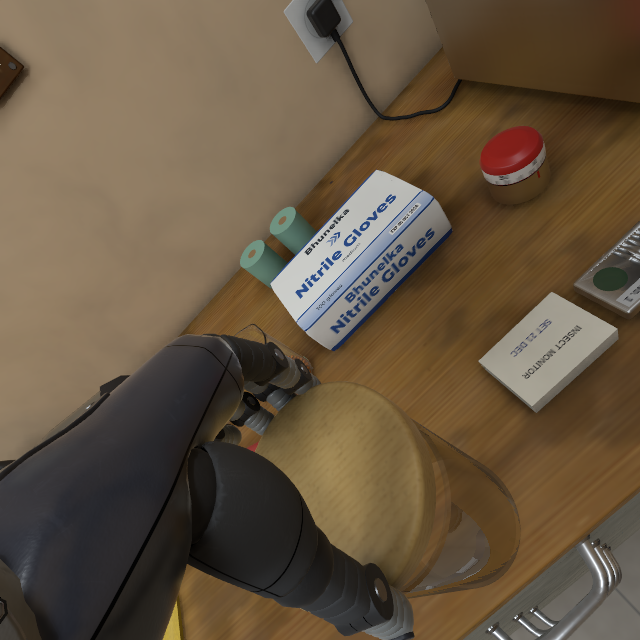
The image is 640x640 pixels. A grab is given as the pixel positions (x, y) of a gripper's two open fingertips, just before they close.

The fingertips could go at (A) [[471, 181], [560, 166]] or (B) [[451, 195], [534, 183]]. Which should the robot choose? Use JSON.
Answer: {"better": "A", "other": "slips"}

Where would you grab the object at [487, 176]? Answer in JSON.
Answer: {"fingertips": [[475, 183], [558, 148]]}

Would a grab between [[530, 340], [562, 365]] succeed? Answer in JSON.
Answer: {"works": false, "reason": "too_narrow"}

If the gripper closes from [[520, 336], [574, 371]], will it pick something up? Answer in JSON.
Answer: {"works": false, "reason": "too_narrow"}

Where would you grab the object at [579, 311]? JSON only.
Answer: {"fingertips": [[508, 326], [589, 383]]}

